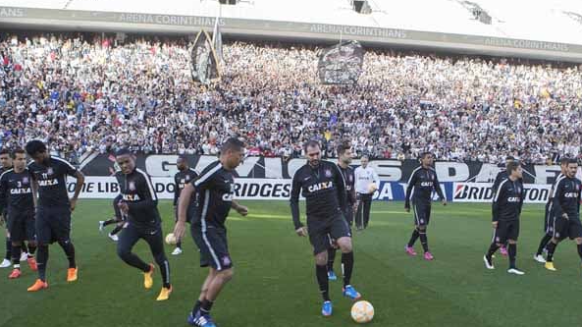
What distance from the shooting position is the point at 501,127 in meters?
33.9

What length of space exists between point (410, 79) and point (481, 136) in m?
8.34

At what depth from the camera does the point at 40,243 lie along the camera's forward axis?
302 inches

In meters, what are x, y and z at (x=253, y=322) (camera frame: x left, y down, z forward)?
(0.44, 1.91, 5.99)

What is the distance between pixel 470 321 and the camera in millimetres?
5994

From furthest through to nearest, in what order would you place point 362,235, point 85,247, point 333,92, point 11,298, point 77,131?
1. point 333,92
2. point 77,131
3. point 362,235
4. point 85,247
5. point 11,298

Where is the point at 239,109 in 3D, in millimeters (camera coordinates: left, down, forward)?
(3226, -3426, 32562)

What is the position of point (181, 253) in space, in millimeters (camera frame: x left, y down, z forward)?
(2330, 1926, 10774)

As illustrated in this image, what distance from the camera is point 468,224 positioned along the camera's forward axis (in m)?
16.3

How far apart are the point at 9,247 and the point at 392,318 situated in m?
7.09

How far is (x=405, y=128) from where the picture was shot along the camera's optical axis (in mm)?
32833

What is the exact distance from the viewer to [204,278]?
845 cm

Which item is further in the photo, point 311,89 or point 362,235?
point 311,89

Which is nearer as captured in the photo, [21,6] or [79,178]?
[79,178]

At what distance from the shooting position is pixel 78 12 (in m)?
38.0

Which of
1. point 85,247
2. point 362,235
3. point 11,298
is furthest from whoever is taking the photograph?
point 362,235

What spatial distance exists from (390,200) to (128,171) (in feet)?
64.3

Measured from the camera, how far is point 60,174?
25.7 feet

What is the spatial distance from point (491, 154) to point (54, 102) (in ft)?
88.1

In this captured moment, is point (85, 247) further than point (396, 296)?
Yes

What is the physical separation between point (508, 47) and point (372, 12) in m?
12.0

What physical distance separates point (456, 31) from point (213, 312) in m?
41.0

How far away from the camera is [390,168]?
25.9m
